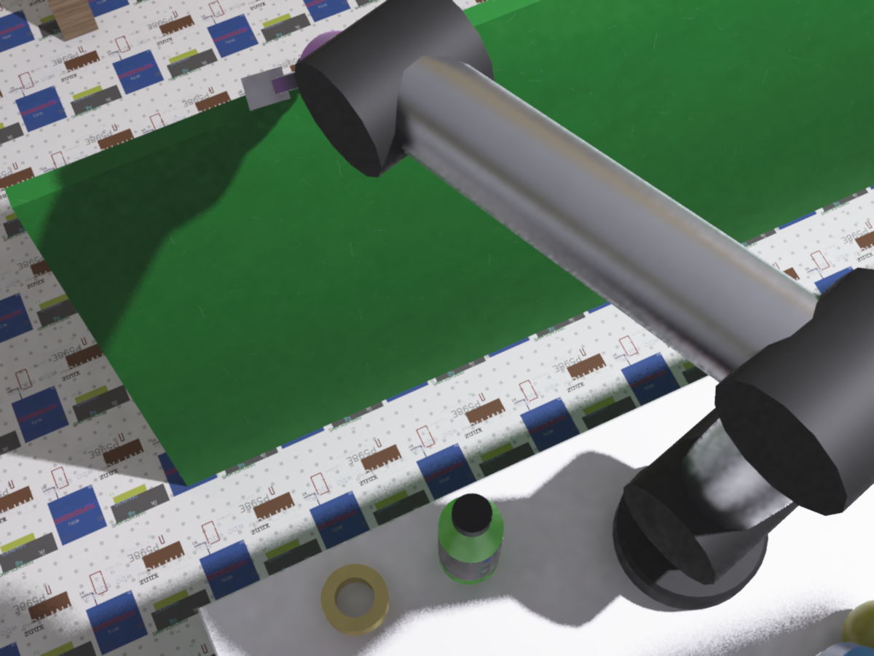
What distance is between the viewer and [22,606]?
1741mm

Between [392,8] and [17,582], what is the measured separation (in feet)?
3.85

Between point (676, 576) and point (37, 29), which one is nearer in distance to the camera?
point (676, 576)

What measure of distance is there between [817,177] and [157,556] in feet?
3.47

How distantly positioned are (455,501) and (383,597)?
0.435 ft

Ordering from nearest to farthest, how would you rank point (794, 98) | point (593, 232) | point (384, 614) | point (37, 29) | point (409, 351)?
point (593, 232)
point (384, 614)
point (794, 98)
point (409, 351)
point (37, 29)

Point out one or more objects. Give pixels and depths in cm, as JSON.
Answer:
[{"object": "bottle", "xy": [470, 539], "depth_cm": 96.8}]

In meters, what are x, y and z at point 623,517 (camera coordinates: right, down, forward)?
(0.150, 0.153, 1.052)

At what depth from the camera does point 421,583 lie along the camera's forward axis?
3.499 feet

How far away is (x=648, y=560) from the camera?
1.04 m

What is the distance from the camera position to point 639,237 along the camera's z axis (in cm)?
74.7

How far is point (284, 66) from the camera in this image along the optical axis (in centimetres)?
207.9

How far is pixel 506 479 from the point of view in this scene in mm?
1101

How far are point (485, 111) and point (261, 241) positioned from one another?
529 mm

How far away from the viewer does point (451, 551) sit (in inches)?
38.79

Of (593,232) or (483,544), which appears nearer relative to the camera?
(593,232)

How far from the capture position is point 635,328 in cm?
189.7

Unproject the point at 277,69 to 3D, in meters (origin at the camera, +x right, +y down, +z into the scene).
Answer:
(-0.126, -0.205, 1.035)
